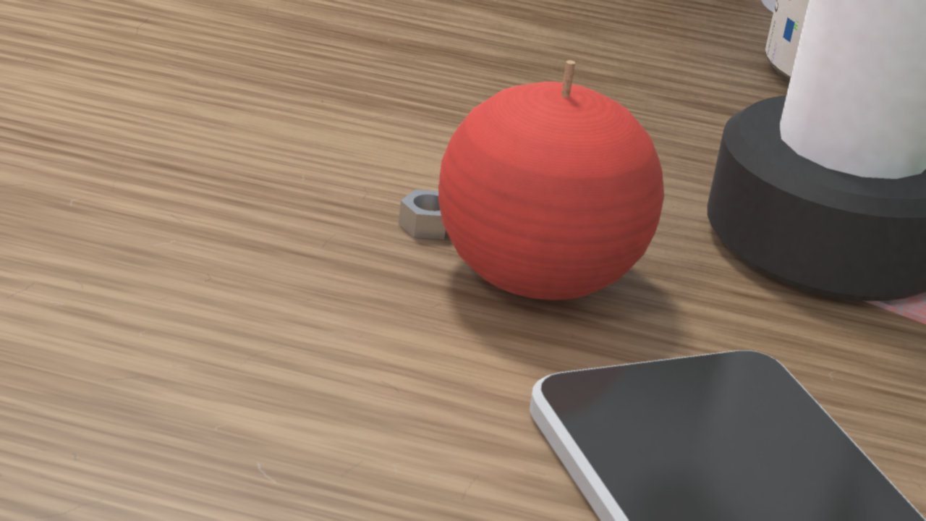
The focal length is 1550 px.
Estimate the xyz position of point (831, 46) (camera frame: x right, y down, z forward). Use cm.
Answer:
(10.7, -6.2, 45.1)

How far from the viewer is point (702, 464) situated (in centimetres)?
37.6

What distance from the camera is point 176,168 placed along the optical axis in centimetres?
49.6

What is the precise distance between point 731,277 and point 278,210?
14.1 centimetres

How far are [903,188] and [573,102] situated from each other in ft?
0.348

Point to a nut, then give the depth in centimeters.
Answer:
[422,215], 47.0 centimeters

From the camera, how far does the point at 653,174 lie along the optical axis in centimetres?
43.0

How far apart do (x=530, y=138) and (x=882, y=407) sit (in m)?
0.121

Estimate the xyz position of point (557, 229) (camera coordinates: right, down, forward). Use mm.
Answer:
(25, -8, 416)

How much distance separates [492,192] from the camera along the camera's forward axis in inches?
16.49

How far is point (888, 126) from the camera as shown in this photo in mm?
453

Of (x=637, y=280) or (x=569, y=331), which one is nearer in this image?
(x=569, y=331)

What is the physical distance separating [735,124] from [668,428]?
134 millimetres

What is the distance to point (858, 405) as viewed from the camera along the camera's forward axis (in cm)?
42.2

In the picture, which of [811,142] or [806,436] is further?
[811,142]

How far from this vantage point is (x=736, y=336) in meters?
0.445

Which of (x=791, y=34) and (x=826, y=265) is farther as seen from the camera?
(x=791, y=34)

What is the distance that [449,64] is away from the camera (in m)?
0.594
